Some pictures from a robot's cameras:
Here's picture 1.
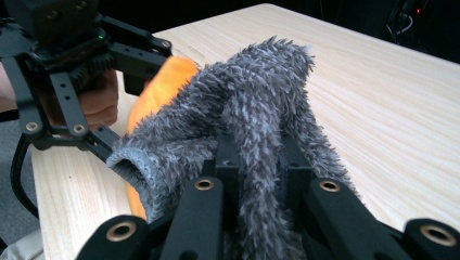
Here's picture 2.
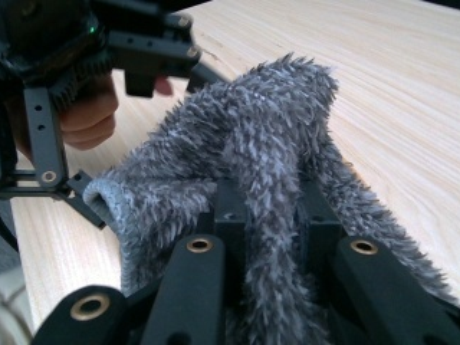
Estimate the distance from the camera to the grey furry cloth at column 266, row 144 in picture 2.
3.4 inches, roughly.
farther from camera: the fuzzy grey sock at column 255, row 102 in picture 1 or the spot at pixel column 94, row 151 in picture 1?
It's the spot at pixel column 94, row 151 in picture 1.
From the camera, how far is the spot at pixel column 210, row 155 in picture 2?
3.8 inches.
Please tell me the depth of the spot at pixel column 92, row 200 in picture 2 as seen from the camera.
That's 4.2 inches.
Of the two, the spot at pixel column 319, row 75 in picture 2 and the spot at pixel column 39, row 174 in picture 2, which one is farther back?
The spot at pixel column 39, row 174 in picture 2, by depth.
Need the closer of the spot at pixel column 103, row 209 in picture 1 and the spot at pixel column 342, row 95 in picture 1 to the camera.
The spot at pixel column 103, row 209 in picture 1 is the nearer one.
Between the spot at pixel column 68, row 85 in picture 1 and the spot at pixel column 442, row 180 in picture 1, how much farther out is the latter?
Approximately 3.3 inches.
